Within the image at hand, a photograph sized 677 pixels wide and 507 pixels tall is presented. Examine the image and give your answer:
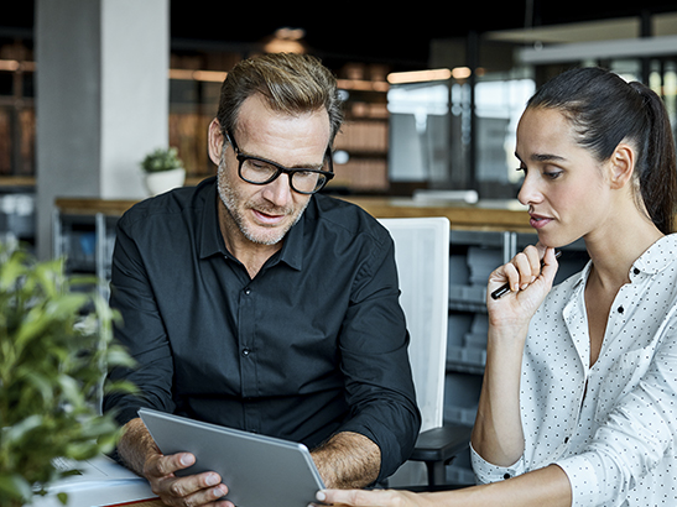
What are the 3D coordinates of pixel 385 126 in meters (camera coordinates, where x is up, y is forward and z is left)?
(1.42, 9.86, -0.53)

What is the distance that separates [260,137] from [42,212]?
3.53 meters

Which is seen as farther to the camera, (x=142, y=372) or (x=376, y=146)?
(x=376, y=146)

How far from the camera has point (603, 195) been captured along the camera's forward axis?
1.42m

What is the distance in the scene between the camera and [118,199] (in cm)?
416

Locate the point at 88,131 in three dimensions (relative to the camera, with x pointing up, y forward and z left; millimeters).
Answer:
(638, 4649, 1309)

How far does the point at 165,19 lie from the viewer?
187 inches

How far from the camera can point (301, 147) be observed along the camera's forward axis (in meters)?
1.57

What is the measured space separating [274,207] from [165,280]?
27 cm

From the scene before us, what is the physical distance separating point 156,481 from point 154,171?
10.5 ft

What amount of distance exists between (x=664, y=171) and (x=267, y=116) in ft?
2.26

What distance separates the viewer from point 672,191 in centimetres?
150

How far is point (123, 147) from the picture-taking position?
4676mm

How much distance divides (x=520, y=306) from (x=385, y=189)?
848cm

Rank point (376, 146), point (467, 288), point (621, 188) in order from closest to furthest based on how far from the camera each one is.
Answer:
point (621, 188)
point (467, 288)
point (376, 146)

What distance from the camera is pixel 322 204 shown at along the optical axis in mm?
1811

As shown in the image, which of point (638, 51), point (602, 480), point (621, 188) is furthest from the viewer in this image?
point (638, 51)

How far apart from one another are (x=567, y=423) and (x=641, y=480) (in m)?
0.19

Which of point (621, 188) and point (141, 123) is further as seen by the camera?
point (141, 123)

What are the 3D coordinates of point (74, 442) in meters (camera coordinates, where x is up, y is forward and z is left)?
(-0.14, 0.65, 0.19)

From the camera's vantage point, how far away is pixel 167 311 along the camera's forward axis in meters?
1.66

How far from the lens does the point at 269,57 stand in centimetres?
164

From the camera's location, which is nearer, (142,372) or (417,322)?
(142,372)
